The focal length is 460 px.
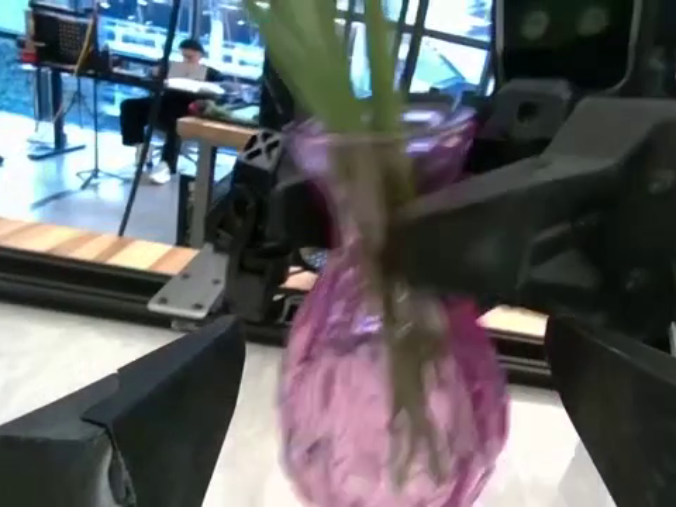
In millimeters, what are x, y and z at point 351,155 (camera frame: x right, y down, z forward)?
(2, -17, 81)

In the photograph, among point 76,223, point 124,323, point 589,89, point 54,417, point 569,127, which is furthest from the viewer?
point 76,223

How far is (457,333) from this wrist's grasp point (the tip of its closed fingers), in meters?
0.02

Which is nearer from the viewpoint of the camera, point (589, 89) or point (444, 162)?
point (444, 162)

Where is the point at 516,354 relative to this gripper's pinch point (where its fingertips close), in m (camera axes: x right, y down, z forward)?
(0.156, 0.076, 0.318)

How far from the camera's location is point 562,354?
0.10 meters

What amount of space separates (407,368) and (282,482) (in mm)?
210

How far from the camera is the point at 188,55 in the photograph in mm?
3566

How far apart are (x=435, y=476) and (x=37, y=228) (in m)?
0.58

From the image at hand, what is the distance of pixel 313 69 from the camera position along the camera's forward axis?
7.9 centimetres

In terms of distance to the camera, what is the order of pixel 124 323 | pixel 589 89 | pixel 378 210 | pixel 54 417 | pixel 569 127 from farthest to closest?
pixel 124 323 → pixel 589 89 → pixel 569 127 → pixel 378 210 → pixel 54 417

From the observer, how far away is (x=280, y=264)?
380mm

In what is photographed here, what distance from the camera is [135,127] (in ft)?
11.57

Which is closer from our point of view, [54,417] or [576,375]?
[54,417]

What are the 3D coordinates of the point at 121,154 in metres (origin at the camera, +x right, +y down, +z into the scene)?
(-1.708, -0.785, 3.660)

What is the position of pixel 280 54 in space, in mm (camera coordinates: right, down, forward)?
(-10, -34, 79)

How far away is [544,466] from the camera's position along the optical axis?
0.31m

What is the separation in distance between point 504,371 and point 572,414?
0.33m

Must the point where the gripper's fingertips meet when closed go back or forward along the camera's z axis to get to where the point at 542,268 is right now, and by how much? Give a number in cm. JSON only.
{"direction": "back", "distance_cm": 2.0}

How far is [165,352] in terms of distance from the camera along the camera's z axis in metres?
0.08

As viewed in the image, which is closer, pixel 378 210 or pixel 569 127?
pixel 378 210

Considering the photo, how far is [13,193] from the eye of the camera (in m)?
2.96

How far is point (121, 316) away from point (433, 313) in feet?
1.19

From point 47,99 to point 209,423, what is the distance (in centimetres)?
460.1

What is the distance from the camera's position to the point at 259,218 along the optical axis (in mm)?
368

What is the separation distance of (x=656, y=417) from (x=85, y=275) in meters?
0.46

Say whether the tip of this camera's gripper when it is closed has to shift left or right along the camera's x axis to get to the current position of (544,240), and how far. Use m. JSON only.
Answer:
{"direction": "right", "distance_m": 0.026}
